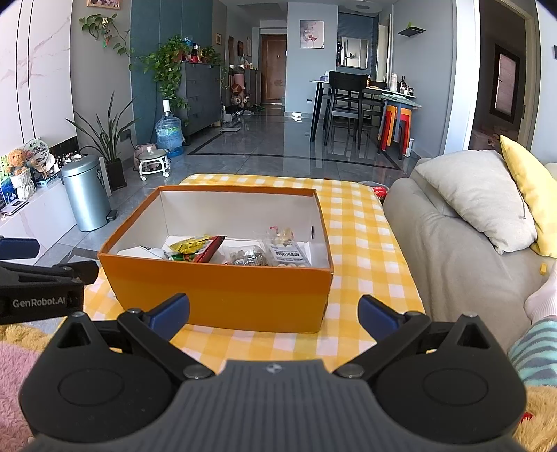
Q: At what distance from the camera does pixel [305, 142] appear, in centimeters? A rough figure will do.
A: 288 centimeters.
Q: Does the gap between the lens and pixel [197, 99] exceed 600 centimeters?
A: No.
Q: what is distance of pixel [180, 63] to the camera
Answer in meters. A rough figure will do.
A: 2.18 meters.
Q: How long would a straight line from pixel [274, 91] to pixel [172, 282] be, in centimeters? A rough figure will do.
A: 574 centimeters.
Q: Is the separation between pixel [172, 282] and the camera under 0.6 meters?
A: Yes.
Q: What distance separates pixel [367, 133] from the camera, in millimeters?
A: 3466 millimeters.
